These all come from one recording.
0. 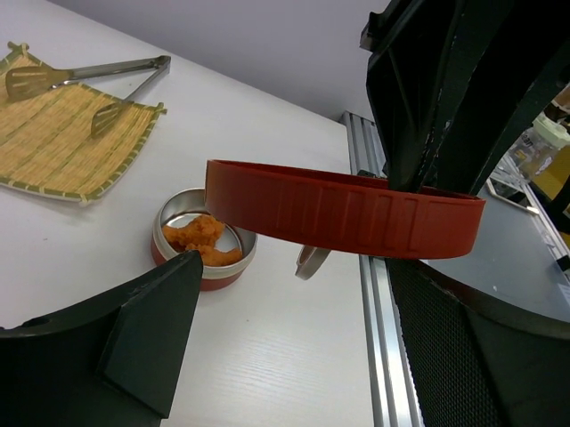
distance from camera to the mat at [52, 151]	0.418 metres
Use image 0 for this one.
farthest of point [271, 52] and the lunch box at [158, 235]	point [271, 52]
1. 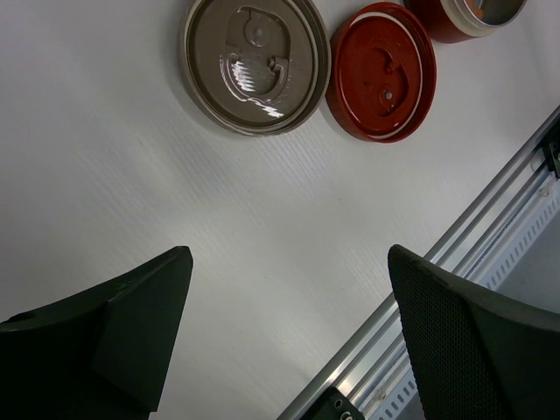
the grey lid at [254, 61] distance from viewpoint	0.256 metres
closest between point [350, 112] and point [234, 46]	point [234, 46]
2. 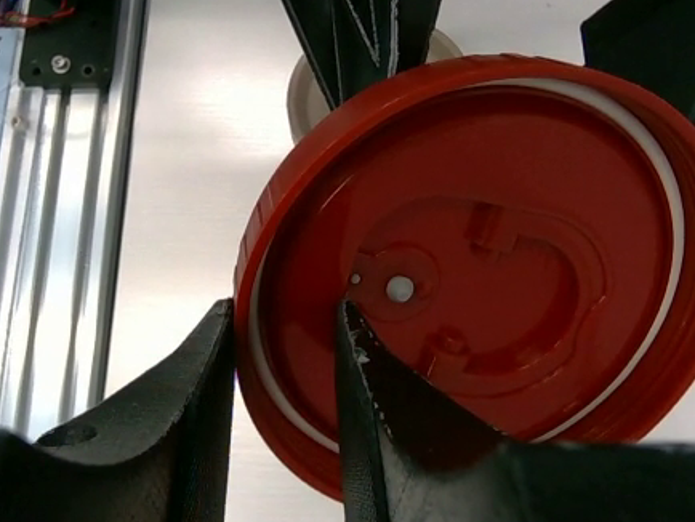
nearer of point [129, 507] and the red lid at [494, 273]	point [129, 507]
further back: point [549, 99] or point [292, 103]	point [292, 103]
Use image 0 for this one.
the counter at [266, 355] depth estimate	0.374 metres
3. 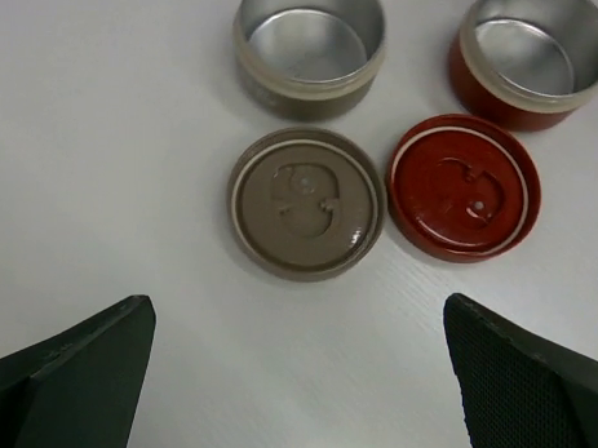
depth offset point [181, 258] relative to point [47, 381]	0.272 metres
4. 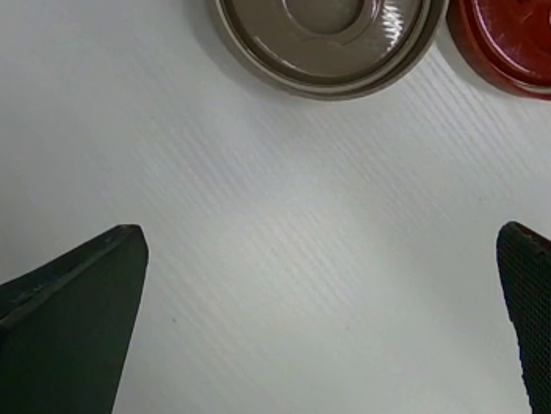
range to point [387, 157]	0.308 metres
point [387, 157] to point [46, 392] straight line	0.233 metres
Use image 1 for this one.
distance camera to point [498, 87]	0.395 metres
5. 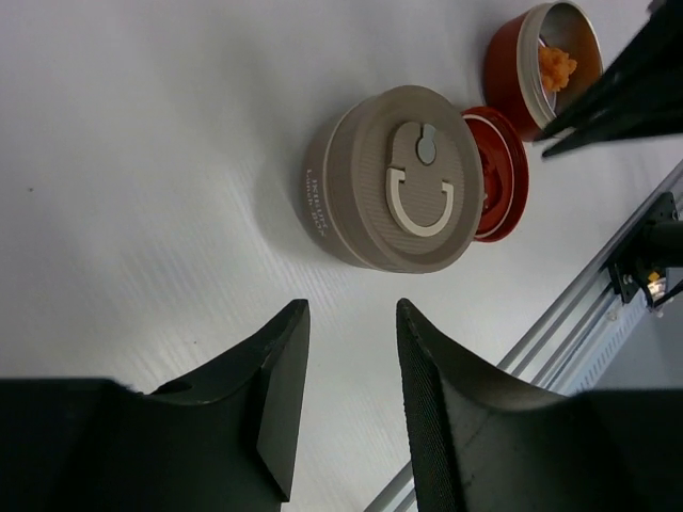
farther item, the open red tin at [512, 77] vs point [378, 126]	the open red tin at [512, 77]
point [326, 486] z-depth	0.299 metres
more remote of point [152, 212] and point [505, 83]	point [505, 83]
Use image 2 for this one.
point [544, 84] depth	0.134 metres
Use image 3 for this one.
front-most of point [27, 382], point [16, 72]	point [27, 382]
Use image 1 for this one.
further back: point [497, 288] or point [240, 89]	point [497, 288]
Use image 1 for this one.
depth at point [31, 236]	0.214 metres
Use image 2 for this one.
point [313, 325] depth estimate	0.148 metres
